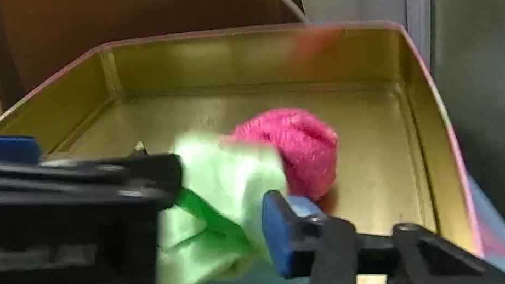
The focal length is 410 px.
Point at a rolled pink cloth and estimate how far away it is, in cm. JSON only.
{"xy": [294, 149], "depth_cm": 23.4}
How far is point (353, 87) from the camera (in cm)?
36.5
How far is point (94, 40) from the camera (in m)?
0.447
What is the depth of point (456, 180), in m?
0.154
